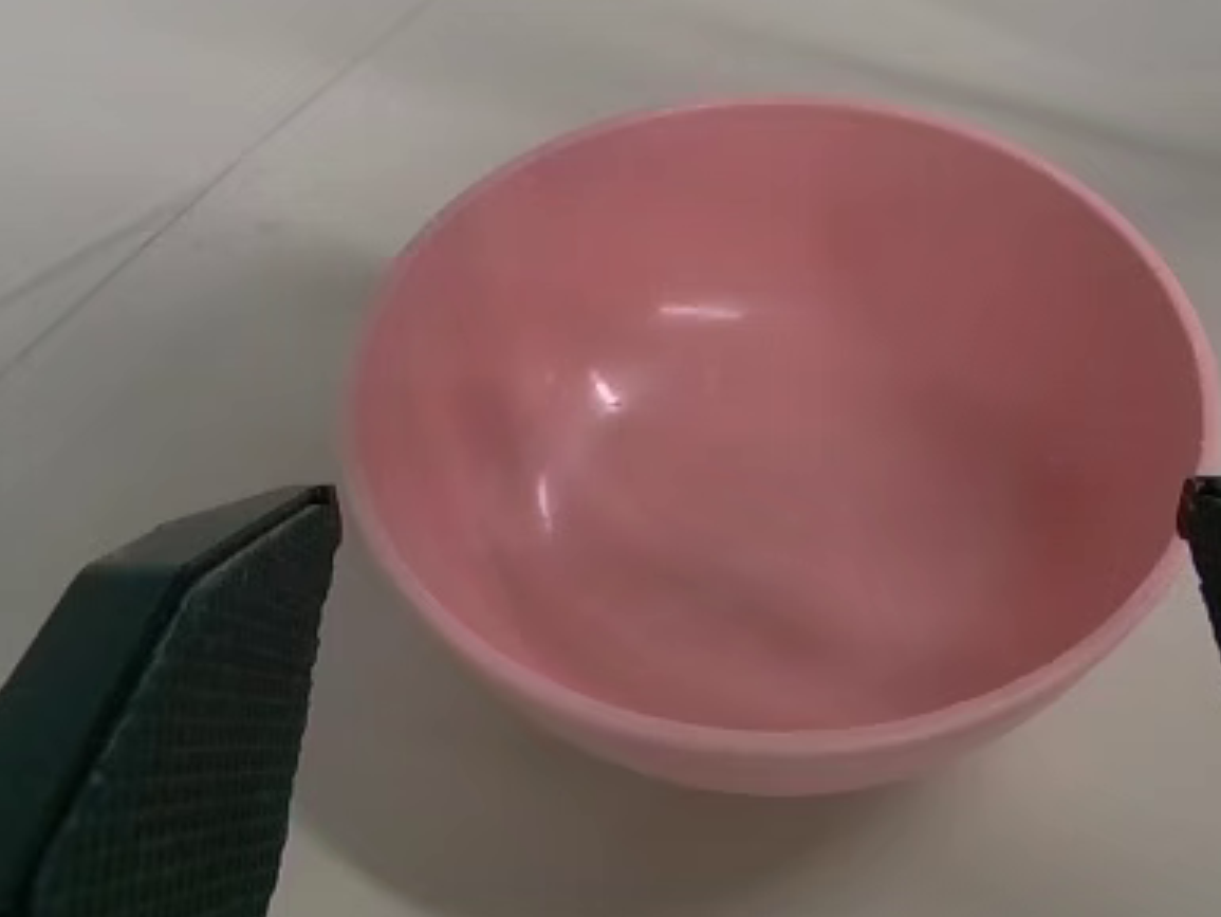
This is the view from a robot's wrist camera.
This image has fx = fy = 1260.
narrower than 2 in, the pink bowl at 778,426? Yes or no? No.
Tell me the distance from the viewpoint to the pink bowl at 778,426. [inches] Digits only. 9.5
